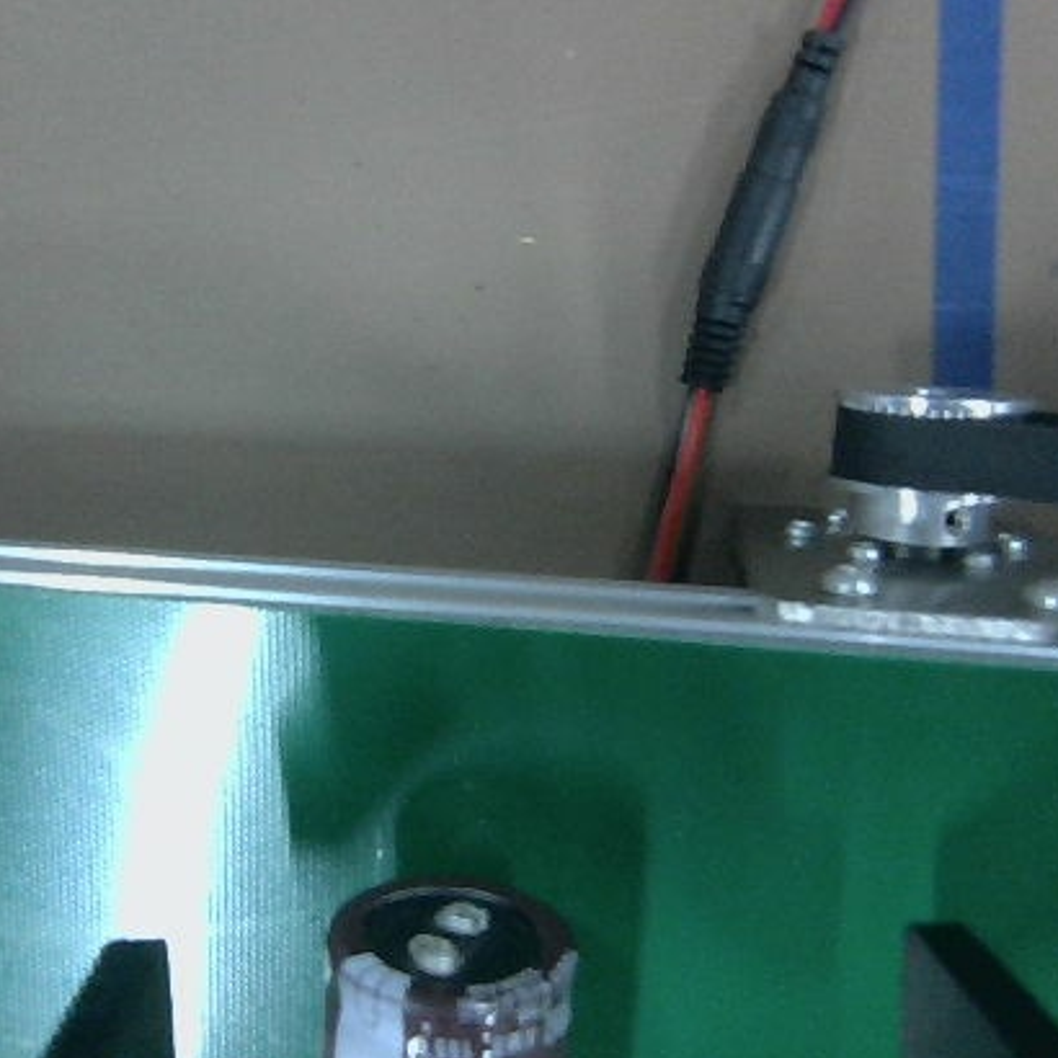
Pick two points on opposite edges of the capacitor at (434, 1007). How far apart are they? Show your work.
Physical size ≈ 3.1 cm
Opposite edges: (331, 1007), (571, 1007)
Apparent size = 571 − 331 = 240 px
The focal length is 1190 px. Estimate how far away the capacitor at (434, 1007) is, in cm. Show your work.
Depth = focal length × physical size / apparent size = 1190 × 3.1 / 240 = 15.4 cm
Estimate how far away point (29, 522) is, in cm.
24.1
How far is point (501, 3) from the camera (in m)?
0.21
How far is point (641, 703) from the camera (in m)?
0.16
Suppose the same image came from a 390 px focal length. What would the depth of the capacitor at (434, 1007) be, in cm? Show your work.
Depth = focal length × physical size / apparent size = 390 × 3.1 / 240 = 5.0 cm
